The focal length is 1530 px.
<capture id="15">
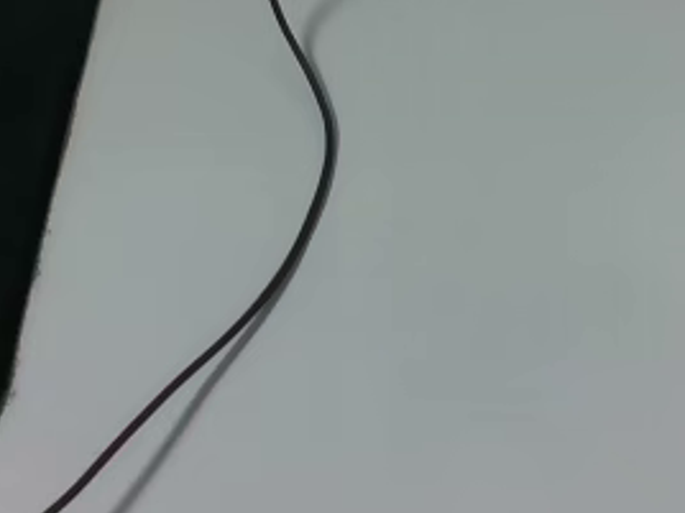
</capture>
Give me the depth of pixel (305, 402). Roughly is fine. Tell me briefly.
Close to 16 in.
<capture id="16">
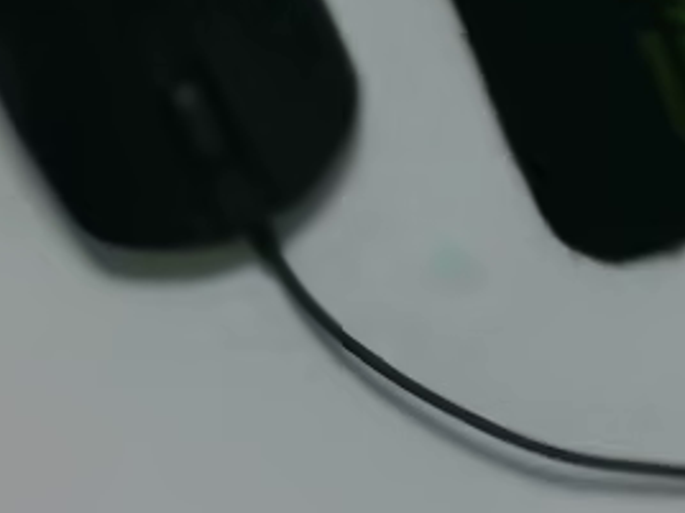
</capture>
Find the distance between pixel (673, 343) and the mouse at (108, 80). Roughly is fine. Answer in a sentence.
My estimate is 5 in.
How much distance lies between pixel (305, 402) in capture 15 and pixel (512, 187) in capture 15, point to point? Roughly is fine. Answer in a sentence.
I get 4 in.
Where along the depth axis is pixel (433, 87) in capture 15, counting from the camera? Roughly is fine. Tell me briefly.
19 in.
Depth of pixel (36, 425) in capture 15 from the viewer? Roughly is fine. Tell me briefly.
Looks like 16 in.
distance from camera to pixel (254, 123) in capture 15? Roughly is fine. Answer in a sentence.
Its depth is about 18 in.
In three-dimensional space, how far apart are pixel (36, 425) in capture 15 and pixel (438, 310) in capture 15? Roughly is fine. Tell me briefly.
Around 4 in.
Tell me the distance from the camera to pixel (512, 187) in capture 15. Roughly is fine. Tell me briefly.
Approximately 18 in.
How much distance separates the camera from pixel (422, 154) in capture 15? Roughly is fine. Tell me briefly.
Around 18 in.
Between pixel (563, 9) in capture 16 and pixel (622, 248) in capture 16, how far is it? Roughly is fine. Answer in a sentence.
I'd say 2 in.
